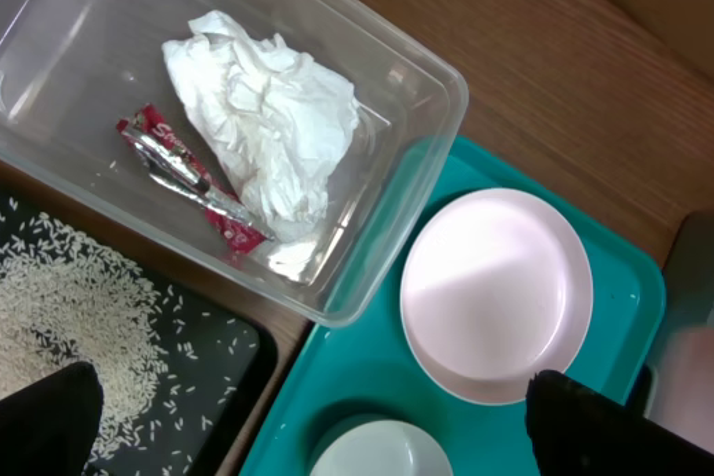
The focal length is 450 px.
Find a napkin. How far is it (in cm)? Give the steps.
Location: (267, 119)
Edges: (213, 11), (328, 192)
Size in pixels = √((328 − 213)² + (192 − 11)²) = 214 px
Actual size ≈ 15.4 cm
Distance from the camera = focal length × actual size ÷ size in pixels = 450 × 15.4 ÷ 214 = 32.4 cm
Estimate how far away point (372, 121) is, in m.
0.376
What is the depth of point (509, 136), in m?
0.412
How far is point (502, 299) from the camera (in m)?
0.402
